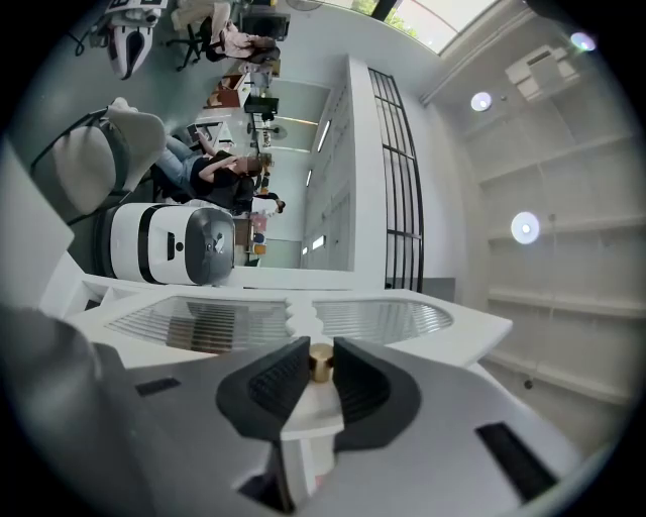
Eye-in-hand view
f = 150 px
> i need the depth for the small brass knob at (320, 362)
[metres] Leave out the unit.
0.10
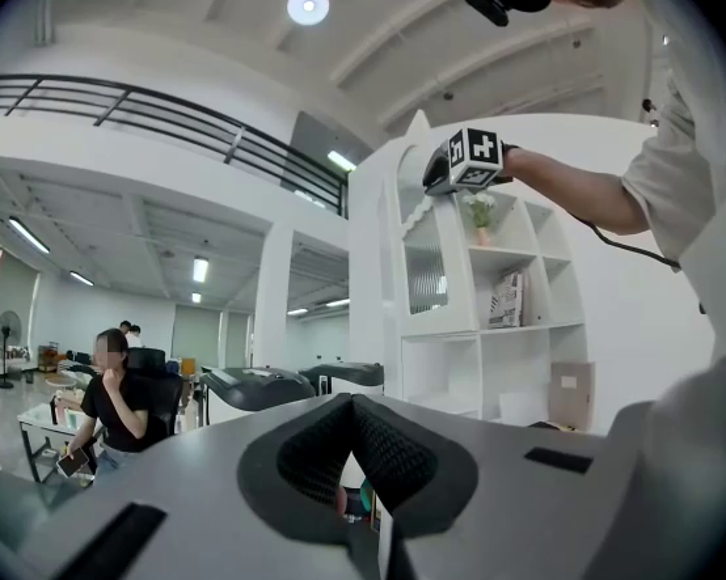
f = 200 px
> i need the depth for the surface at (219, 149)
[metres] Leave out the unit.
1.55
